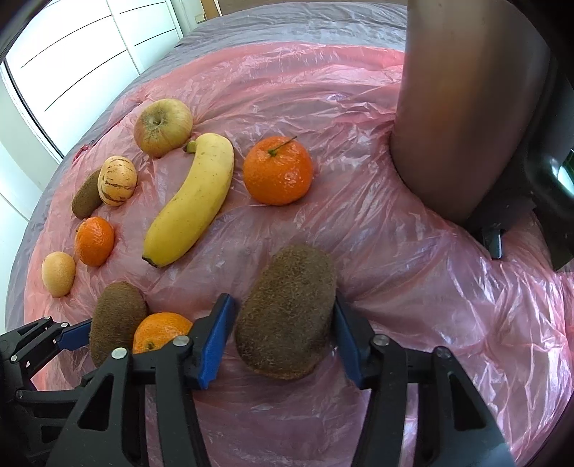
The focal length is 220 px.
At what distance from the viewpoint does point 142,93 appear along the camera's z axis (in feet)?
1.227

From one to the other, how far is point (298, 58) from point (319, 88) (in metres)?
0.097

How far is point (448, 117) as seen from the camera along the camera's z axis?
0.258 ft

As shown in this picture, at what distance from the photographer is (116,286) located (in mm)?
124

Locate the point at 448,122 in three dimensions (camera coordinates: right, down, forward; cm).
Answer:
(9.2, -6.5, 8.1)

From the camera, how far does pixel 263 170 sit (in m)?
0.131

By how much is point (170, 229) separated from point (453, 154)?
0.179 metres

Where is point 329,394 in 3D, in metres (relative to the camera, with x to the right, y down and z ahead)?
(0.022, 0.068, 0.080)

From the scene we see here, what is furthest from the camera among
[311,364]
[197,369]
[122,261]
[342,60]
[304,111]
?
[342,60]

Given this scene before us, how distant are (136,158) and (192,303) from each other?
0.201m

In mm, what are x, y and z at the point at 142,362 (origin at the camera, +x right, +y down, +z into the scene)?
(-53, 47, 64)

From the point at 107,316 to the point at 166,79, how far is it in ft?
1.421

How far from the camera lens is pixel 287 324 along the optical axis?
89mm

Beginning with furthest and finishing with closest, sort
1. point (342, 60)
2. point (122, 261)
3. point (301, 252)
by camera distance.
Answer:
1. point (342, 60)
2. point (122, 261)
3. point (301, 252)

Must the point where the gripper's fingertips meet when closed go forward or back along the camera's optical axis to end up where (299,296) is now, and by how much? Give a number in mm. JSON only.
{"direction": "back", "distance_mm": 35}

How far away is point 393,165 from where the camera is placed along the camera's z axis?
14.8cm

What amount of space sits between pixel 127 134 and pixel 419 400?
1.302 ft

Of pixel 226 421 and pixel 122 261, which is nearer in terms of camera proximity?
pixel 226 421

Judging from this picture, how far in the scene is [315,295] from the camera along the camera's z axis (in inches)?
3.75

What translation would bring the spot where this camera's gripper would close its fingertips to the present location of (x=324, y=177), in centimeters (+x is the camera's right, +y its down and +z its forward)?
(2.9, -7.9, 1.3)

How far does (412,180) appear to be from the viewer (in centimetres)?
13.6

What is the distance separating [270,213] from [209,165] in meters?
0.056

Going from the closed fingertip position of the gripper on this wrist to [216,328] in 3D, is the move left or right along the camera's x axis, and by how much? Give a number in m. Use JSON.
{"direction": "left", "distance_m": 0.029}

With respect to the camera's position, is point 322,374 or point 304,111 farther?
point 304,111

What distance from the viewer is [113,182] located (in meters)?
0.165

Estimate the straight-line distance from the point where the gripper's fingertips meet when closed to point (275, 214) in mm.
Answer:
55

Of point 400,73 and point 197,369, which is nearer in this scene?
point 197,369
